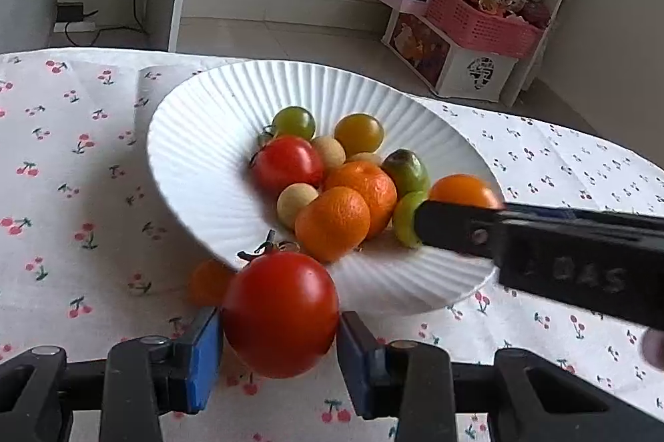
- How much jaw opening does the red tomato at column 281, row 314 require?
[A] 0.4 cm
[B] 1.8 cm
[C] 3.8 cm
[D] 0.9 cm
- [C] 3.8 cm
- What is the distance between the camera and the red tomato at column 281, row 314?
[A] 14.0 cm
[B] 27.4 cm
[C] 7.1 cm
- [A] 14.0 cm
- Estimate depth: the small orange fruit at column 207, row 282.
[A] 22.5 cm
[B] 32.5 cm
- [A] 22.5 cm
- Give me the depth of the white plate at column 201, row 151.
[A] 12.7 cm
[B] 132.5 cm
[C] 27.8 cm
[D] 60.7 cm
- [C] 27.8 cm
- Checking: how far is the small orange fruit at column 207, row 282 from the white plate at column 201, row 151?
[A] 16.8 cm
[B] 4.4 cm
[C] 2.2 cm
[D] 8.6 cm
- [D] 8.6 cm
